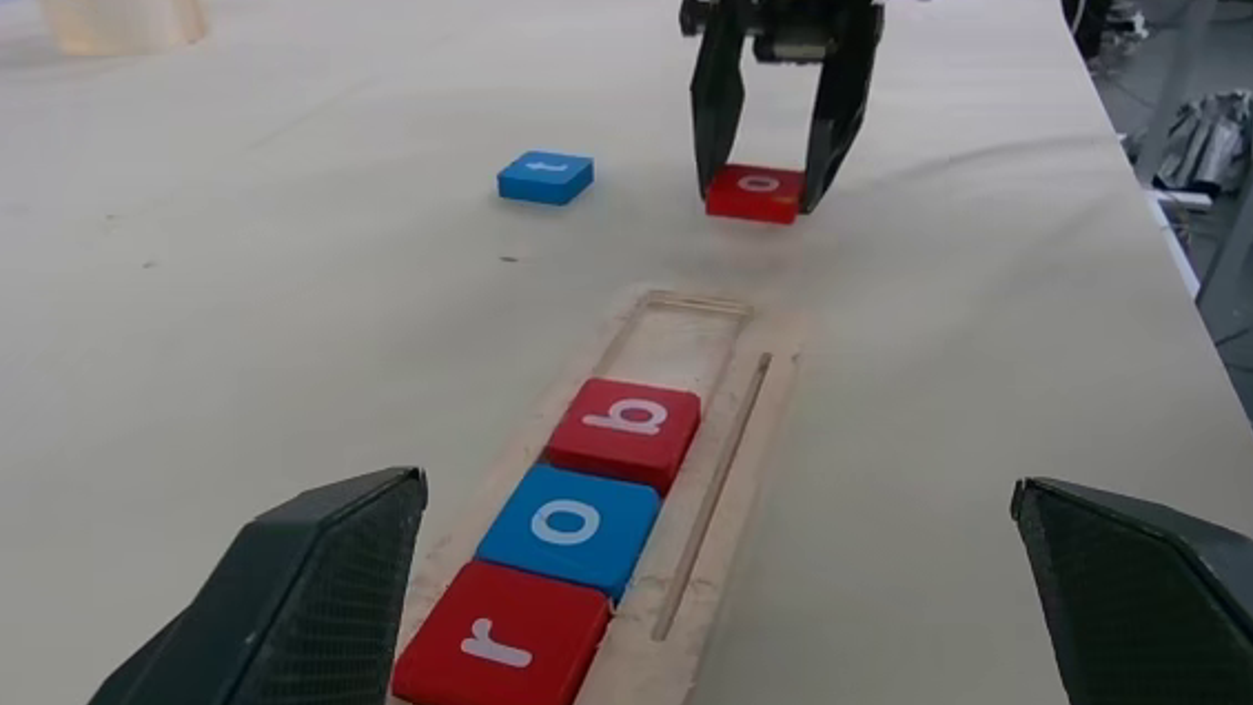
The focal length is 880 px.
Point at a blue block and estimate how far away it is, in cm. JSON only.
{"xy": [575, 528], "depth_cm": 17.3}
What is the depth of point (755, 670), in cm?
16.1
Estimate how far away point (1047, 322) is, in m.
0.26
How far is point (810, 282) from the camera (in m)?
0.28
